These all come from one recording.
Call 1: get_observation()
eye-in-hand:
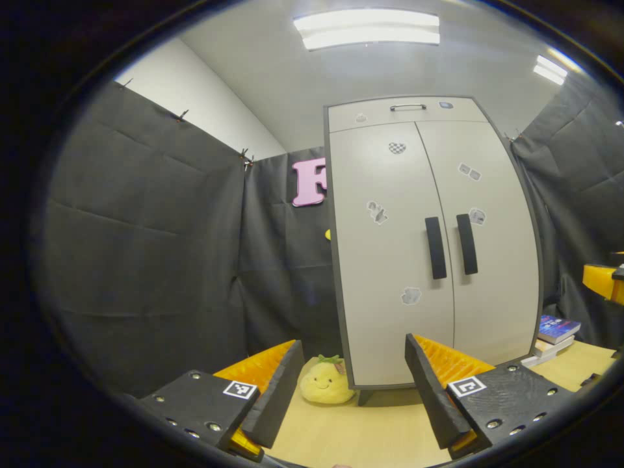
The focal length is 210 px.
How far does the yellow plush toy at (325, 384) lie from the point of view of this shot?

49.1 cm

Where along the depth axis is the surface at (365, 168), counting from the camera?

49.7 cm

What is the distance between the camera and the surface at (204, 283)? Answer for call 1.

87.3 cm

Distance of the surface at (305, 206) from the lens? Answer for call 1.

113.7 cm

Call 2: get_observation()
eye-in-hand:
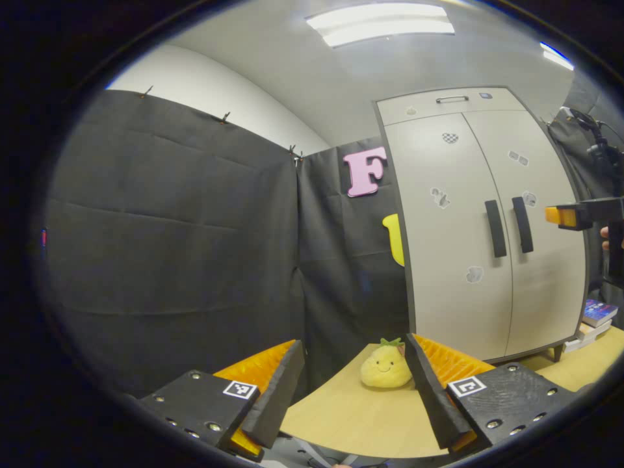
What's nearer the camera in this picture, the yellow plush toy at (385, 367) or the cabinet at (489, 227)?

The cabinet

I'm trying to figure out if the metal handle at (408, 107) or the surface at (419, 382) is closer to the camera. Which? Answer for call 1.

The surface at (419, 382)

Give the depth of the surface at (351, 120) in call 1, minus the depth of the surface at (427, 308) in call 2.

12.6 cm

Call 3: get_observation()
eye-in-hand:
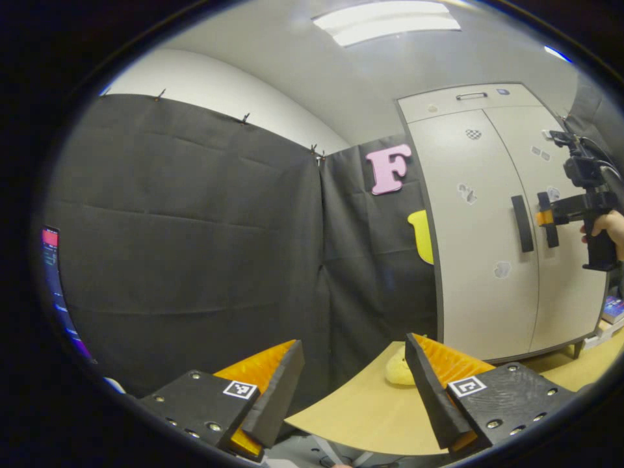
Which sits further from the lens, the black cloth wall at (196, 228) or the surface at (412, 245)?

The surface at (412, 245)

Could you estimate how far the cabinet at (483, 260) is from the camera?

36.0 cm

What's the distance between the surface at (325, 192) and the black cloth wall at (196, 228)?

84.0 cm

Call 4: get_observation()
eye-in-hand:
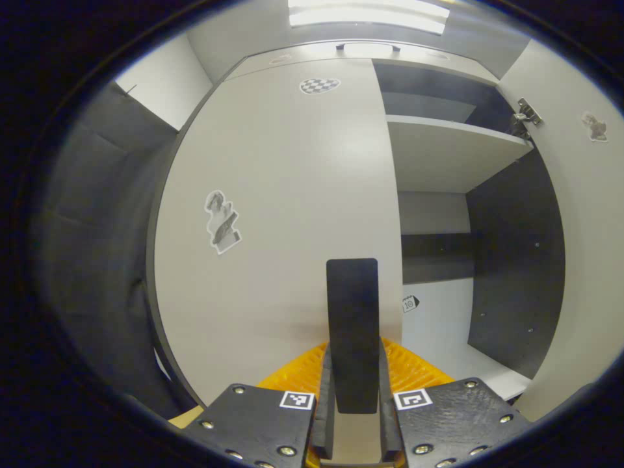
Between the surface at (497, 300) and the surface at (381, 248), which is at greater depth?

The surface at (497, 300)

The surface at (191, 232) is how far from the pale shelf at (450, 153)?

36.0 cm

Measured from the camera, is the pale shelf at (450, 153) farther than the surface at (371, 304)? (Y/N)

Y

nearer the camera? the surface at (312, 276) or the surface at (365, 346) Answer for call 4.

The surface at (365, 346)

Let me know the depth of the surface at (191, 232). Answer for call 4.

17.8 cm

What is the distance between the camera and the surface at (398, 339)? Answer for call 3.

95.4 cm

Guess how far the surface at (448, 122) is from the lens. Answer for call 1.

42.8 cm

